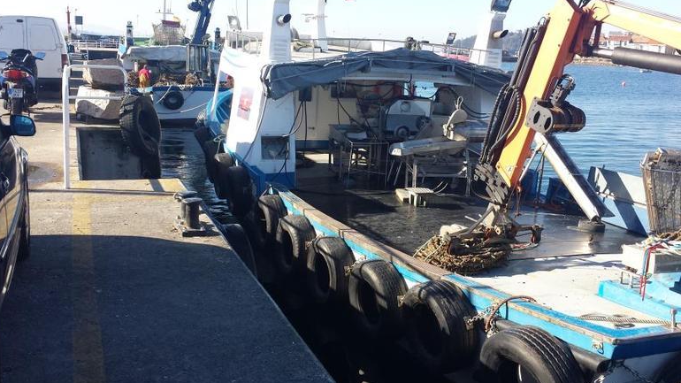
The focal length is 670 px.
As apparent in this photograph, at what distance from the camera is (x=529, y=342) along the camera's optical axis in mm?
4775

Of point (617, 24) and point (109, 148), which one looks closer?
point (617, 24)

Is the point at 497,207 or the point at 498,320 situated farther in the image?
the point at 497,207

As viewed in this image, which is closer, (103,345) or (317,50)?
(103,345)

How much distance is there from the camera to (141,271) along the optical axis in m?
5.76

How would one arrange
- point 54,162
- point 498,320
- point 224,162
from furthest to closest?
point 224,162, point 54,162, point 498,320

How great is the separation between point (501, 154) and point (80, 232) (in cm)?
433

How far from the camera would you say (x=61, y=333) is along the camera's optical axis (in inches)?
180

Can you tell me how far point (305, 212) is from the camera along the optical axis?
846 centimetres

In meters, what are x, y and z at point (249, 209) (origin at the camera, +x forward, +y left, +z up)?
(10.40, 1.40, -0.27)

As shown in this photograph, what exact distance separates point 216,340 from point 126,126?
6.52 meters

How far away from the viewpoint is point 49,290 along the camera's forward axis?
17.1 ft

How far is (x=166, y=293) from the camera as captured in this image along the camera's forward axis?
5.36 meters

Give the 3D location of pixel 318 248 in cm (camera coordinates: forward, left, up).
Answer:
(752, 24, -64)

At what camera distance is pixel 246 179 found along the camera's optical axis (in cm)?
1032

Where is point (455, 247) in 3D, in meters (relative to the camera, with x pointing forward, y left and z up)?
(6.52, -1.12, -0.54)

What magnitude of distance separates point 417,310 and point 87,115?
8885 millimetres

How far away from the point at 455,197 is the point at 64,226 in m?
5.39

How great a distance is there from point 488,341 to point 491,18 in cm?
737

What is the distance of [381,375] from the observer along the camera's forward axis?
6825 mm

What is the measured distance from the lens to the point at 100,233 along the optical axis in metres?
6.58

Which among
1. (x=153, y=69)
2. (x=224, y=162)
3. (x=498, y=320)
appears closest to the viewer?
(x=498, y=320)

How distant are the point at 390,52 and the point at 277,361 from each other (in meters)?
6.59
